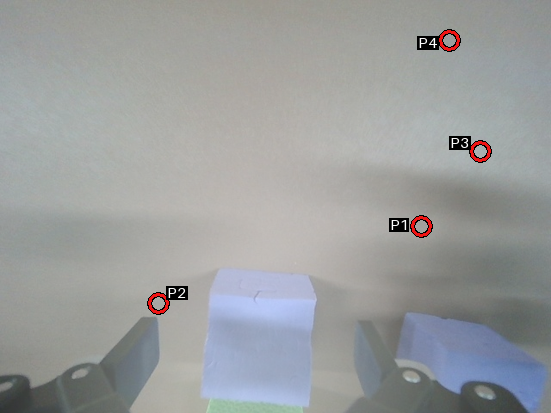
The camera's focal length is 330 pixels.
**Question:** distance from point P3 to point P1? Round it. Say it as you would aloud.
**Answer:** Seven centimetres.

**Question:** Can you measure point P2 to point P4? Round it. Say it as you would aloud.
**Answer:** Twenty-seven centimetres.

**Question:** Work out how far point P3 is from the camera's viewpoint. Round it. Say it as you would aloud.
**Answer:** Twenty-three centimetres.

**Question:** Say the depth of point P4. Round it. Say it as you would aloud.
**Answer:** Twenty-three centimetres.

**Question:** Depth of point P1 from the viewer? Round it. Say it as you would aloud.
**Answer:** Twenty-three centimetres.

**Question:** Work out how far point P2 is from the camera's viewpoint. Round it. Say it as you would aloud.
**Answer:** Twenty-four centimetres.

